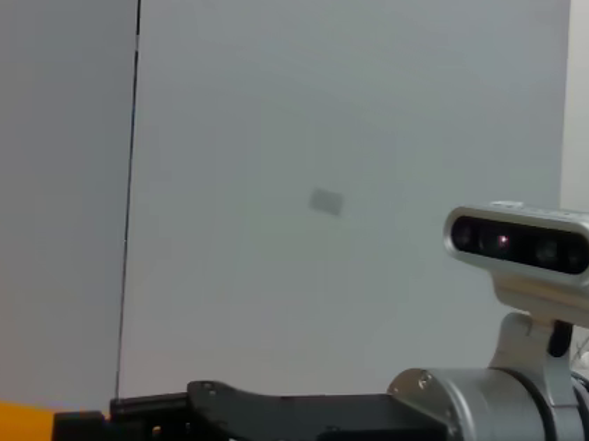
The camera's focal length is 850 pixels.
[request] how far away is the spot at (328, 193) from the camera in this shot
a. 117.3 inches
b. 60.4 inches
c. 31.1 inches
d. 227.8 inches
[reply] c
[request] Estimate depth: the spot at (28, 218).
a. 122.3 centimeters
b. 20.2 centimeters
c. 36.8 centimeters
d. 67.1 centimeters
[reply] d
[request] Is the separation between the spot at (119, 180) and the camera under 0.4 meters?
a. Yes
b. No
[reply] b
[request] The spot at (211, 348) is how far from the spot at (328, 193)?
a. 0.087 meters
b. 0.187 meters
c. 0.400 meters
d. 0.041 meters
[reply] b
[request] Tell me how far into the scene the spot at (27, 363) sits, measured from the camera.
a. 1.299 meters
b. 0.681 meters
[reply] b
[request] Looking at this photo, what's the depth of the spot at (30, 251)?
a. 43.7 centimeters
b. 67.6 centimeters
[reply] b
